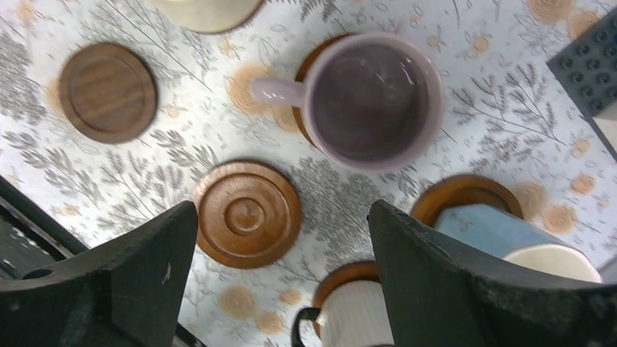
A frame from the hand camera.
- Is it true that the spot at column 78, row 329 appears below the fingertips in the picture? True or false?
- true
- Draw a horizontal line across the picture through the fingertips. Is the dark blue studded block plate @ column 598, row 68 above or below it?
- above
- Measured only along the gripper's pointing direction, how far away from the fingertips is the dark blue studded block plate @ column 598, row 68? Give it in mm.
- 174 millimeters
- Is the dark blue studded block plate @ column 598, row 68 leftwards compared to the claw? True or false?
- false
